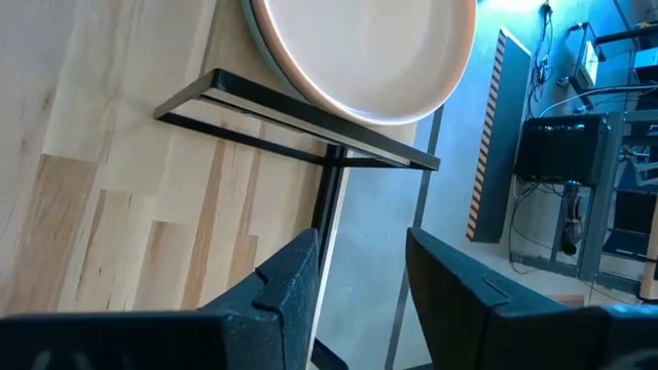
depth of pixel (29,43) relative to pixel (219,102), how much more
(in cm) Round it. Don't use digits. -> Five centimetres.
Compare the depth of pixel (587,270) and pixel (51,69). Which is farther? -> Pixel (587,270).
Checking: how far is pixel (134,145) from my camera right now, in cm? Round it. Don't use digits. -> Thirty-one centimetres.
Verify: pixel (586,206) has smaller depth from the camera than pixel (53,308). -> No.
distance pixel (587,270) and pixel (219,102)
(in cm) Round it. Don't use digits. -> Three hundred eight centimetres.
